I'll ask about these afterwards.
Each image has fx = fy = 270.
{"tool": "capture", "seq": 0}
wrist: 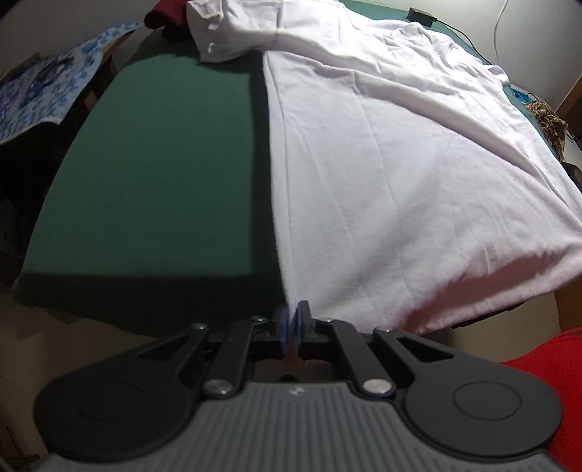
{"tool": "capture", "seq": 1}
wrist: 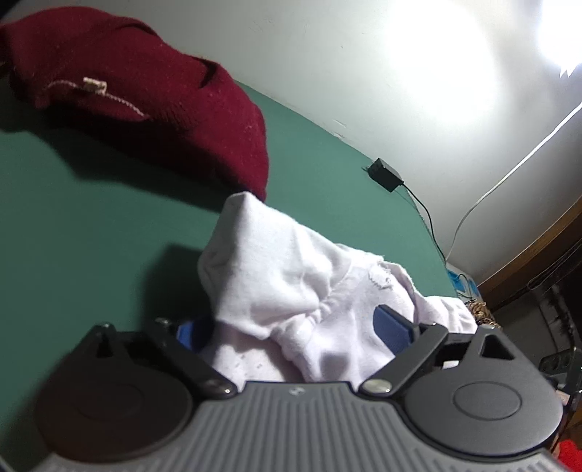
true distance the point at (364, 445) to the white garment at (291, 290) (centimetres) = 10
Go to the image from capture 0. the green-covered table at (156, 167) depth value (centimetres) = 19
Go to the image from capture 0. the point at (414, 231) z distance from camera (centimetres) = 18
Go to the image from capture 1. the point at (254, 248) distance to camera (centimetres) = 13
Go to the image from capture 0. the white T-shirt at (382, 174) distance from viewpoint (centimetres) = 20
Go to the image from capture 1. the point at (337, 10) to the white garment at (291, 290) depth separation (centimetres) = 25
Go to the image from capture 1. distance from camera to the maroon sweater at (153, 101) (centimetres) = 14
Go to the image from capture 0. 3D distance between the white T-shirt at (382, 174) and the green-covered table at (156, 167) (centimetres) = 18
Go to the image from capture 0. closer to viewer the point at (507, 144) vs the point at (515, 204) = point at (515, 204)
